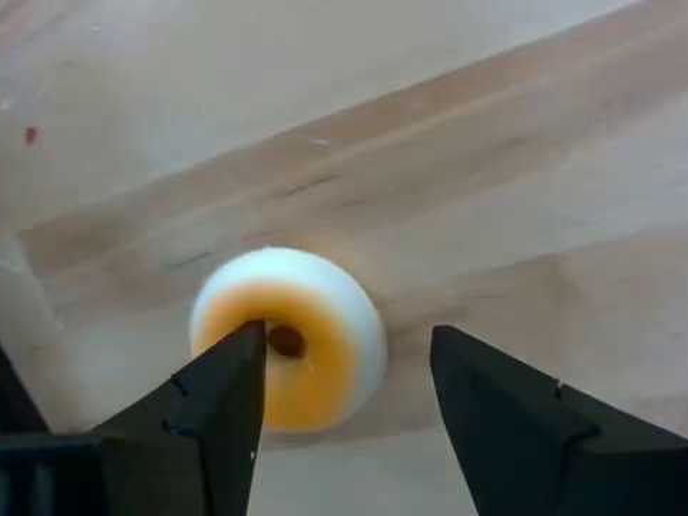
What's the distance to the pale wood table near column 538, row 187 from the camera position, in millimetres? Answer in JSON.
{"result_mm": 123}
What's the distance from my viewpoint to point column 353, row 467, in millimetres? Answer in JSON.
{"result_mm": 169}
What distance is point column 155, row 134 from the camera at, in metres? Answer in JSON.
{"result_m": 0.133}
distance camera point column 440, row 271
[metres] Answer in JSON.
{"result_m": 0.136}
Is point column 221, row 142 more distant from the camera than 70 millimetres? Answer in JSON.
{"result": true}
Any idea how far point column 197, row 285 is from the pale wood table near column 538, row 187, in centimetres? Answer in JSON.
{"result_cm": 10.5}
